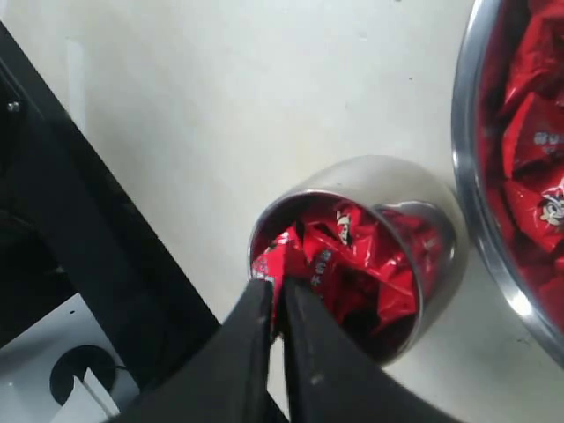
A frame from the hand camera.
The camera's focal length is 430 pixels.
Question: distance camera the spot at (25, 83)
A: 66.4 centimetres B: 130.4 centimetres C: 33.8 centimetres
Answer: C

Question: Kindly provide the distance between the spot at (213, 199) and the spot at (91, 191).
A: 31.9 centimetres B: 15.4 centimetres C: 22.2 centimetres
Answer: B

Question: Checking: how far is the spot at (91, 191) from my camera right now?
A: 79.0 centimetres B: 37.5 centimetres
Answer: B

Question: Say the depth of the spot at (412, 23).
A: 19.0 centimetres B: 30.0 centimetres
Answer: A

